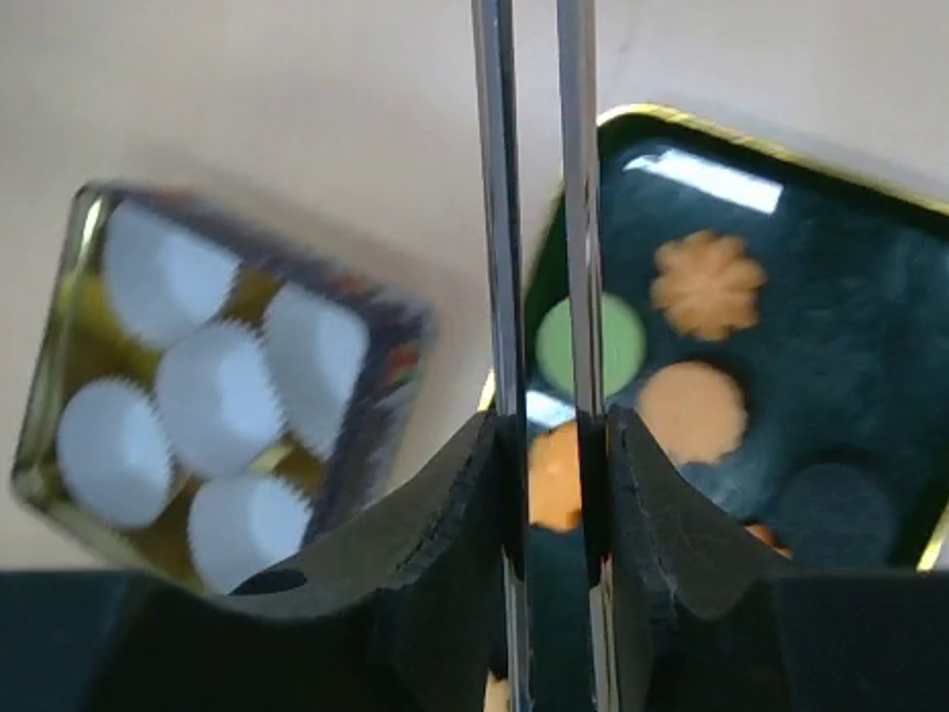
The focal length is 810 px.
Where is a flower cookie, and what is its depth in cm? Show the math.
Location: (707, 284)
Edges: (699, 340), (716, 233)
Size in pixels = √((716 − 699)² + (340 − 233)²) = 108 px
Physical size ≈ 4.2 cm
Distance from the camera = focal length × physical size / size in pixels = 810 × 4.2 / 108 = 31.5 cm
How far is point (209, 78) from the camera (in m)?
0.40
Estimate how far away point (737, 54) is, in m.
0.31
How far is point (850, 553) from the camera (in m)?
0.30
